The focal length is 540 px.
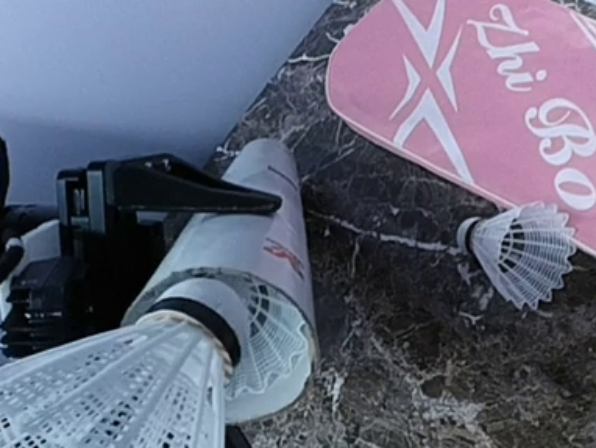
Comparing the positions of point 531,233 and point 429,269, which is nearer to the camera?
point 531,233

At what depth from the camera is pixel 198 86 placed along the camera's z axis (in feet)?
2.41

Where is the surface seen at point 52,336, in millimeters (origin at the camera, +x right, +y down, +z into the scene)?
(-83, 38, 165)

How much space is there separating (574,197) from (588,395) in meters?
0.12

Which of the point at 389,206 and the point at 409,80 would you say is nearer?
the point at 389,206

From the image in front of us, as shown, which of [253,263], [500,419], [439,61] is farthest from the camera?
[439,61]

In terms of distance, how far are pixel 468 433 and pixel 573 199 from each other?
159mm

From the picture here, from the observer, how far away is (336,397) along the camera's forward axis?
0.37 m

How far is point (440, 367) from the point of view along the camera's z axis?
0.33m

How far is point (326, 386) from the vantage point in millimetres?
382

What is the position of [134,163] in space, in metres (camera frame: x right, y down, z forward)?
(-0.073, -0.028, 0.233)

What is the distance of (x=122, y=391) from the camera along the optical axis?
0.379ft

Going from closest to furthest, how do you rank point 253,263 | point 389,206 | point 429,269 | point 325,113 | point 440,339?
point 253,263, point 440,339, point 429,269, point 389,206, point 325,113

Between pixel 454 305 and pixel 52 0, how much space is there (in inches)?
23.50

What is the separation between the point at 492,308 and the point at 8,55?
0.62 metres

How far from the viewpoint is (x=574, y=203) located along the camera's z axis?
1.030 feet

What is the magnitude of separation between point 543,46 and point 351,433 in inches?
13.33

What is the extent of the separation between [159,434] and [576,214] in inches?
11.52

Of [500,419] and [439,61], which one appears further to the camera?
[439,61]

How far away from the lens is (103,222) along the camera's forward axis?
0.23m

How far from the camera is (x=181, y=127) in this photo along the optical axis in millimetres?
739

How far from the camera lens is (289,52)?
0.79 metres

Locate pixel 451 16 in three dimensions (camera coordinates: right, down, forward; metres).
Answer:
(0.160, -0.209, 0.505)
